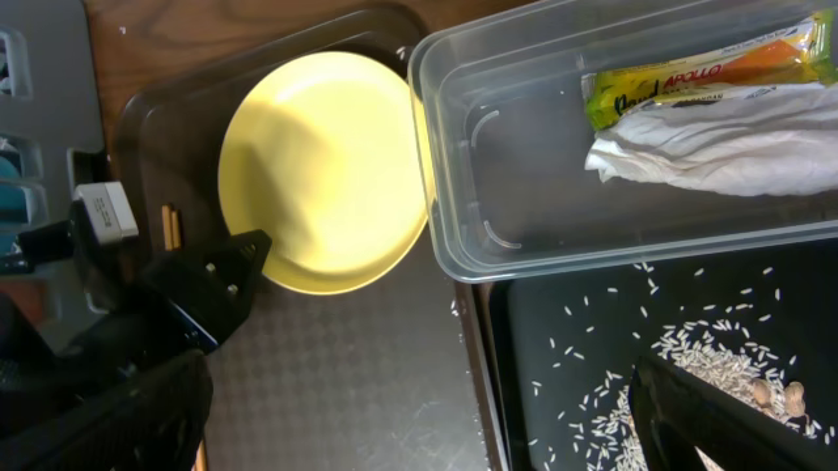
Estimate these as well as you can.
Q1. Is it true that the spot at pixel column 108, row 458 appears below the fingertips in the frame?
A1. yes

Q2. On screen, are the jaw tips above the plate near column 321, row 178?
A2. no

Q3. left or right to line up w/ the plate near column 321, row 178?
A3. left

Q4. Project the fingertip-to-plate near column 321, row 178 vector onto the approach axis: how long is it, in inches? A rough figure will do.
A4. ~10in

